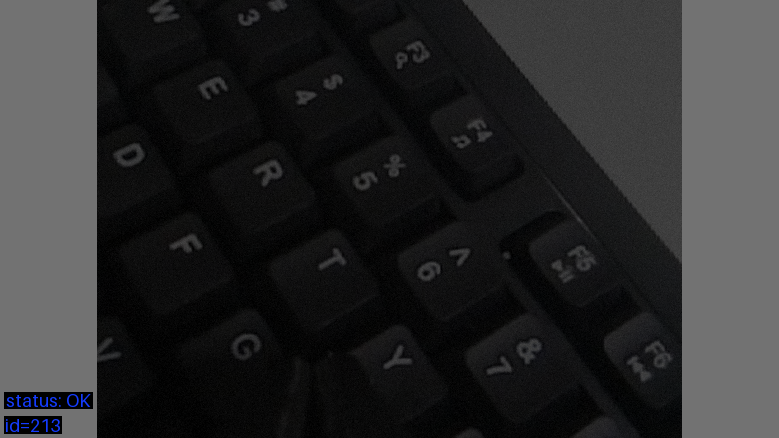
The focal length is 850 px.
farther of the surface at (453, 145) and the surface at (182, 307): surface at (453, 145)
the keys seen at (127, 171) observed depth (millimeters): 136
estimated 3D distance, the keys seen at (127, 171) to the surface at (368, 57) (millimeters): 49
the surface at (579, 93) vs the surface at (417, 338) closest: surface at (417, 338)
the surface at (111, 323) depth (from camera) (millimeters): 125
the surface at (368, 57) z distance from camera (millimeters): 156
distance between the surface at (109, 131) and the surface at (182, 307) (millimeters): 33
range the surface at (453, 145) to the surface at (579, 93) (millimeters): 55
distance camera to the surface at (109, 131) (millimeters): 138
